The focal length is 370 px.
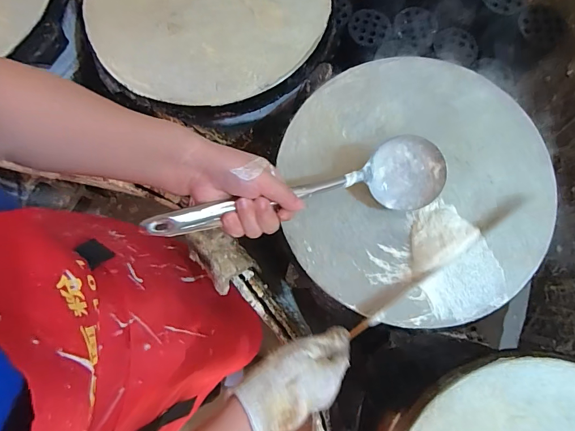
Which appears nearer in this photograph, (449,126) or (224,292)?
(449,126)

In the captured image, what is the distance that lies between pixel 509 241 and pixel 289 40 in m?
0.43

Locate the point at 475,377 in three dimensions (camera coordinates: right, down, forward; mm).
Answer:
(228, 195, 444)

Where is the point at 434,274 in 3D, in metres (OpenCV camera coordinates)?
(0.191, 0.075, 0.473)

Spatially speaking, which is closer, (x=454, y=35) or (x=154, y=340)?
(x=154, y=340)

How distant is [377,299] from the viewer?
1.573 feet

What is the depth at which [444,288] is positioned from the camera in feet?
1.56

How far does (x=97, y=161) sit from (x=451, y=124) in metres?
0.45

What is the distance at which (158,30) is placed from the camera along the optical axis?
22.53 inches

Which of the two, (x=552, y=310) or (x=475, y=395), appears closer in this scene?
(x=475, y=395)

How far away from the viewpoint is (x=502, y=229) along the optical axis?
0.47 metres

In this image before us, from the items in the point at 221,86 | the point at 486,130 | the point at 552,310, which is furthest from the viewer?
the point at 552,310

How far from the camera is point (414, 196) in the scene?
458 mm

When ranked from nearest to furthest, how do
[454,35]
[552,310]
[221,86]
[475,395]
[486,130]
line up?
[475,395] → [486,130] → [221,86] → [454,35] → [552,310]

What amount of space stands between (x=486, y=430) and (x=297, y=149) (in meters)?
0.42

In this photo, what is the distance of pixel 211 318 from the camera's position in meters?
0.64

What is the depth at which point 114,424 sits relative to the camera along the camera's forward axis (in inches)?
16.44

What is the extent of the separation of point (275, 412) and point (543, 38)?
88.3 centimetres

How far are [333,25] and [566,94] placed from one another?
0.65m

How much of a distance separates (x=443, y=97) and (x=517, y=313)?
109.2cm

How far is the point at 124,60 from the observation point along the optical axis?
563 mm

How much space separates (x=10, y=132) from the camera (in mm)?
318

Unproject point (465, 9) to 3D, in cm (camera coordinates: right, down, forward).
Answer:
(39.3, -45.7, 76.8)
